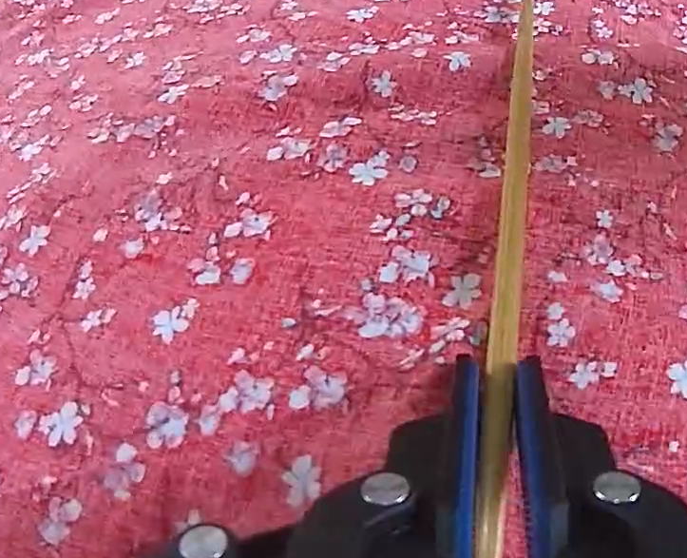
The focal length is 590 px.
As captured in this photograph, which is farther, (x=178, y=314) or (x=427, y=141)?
(x=427, y=141)

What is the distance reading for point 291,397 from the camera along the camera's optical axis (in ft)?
0.42

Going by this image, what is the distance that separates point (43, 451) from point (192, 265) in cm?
6.3

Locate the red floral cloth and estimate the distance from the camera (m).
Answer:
(113, 232), 0.162 m

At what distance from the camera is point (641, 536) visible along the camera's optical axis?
0.06m

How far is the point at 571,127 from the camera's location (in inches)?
6.59

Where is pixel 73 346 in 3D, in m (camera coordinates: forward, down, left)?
(0.142, 0.018, 0.072)

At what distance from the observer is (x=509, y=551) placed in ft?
0.34

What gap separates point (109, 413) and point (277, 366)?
4.4 centimetres

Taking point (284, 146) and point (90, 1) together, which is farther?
point (90, 1)

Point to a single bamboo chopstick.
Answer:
(510,205)

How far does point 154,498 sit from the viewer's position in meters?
0.12

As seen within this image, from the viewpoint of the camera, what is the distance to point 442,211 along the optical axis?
0.500 feet

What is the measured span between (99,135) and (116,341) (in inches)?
3.25

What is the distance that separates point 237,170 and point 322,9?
0.302ft

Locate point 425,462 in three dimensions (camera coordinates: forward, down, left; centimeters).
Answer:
(8.7, 2.8, -1.2)

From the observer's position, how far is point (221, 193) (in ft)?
0.54

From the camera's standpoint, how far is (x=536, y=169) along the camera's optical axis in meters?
0.16
